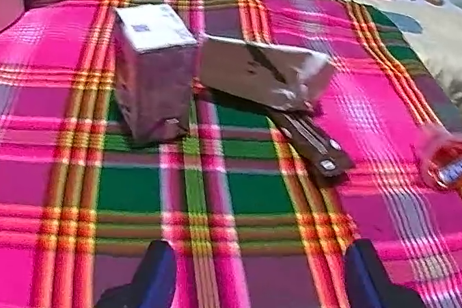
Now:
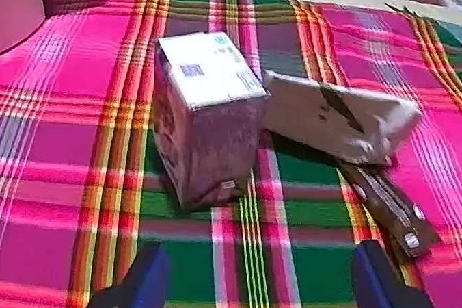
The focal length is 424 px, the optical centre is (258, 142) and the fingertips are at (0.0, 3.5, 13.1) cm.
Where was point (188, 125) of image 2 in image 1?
[138, 66]
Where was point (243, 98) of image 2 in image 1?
[179, 45]
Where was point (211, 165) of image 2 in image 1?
[156, 102]
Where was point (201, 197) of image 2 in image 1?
[151, 133]
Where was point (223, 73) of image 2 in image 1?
[165, 30]
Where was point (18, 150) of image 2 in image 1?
[4, 108]
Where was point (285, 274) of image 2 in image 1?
[220, 192]
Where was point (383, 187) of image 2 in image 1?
[304, 127]
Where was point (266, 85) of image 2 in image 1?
[203, 46]
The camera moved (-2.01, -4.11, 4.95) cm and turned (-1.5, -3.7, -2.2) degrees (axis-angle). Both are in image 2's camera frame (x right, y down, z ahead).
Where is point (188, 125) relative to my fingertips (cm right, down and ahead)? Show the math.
Same point in image 1: (138, 66)
Lens distortion: small
Without the rotation = (138, 66) rotated by (1.5, 3.7, 2.2) degrees = (170, 52)
Disparity in y = 52 - 125 = -73 px
Pixels from centre = 52 - 142 = -90 px
Depth = (focal length * move down - pixels from centre * move ahead) / disparity = (424 * (-4.11) - (-90) * 4.95) / (-73) = (-1742.64 - (-445.5)) / (-73) = -1297.14 / (-73) = 17.8 cm
Right of the camera = (x - centre x) * depth / focal length = (188 - 258) * 17.8 / 424 = -2.9 cm
Down from the camera = (y - centre y) * depth / focal length = (125 - 142) * 17.8 / 424 = -0.7 cm
Offset = (right, down, depth) - fingertips = (-2.9, -0.7, 17.8) - (0.0, 3.5, 13.1) = (-2.9, -4.2, 4.7) cm
If I closed now, would that point be between the fingertips? no
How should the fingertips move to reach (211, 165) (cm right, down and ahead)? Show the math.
Same point in image 1: (156, 102)
Lens distortion: small
Without the rotation = (156, 102) rotated by (1.5, 3.7, 2.2) degrees = (186, 88)
Disparity in y = 88 - 165 = -77 px
Pixels from centre = 88 - 142 = -54 px
Depth = (focal length * move down - pixels from centre * move ahead) / disparity = (424 * (-4.11) - (-54) * 4.95) / (-77) = (-1742.64 - (-267.3)) / (-77) = -1475.34 / (-77) = 19.2 cm
Right of the camera = (x - centre x) * depth / focal length = (211 - 258) * 19.2 / 424 = -2.1 cm
Down from the camera = (y - centre y) * depth / focal length = (165 - 142) * 19.2 / 424 = 1.0 cm
Offset = (right, down, depth) - fingertips = (-2.1, 1.0, 19.2) - (0.0, 3.5, 13.1) = (-2.1, -2.5, 6.1) cm
If I closed now, would that point be between the fingertips? no
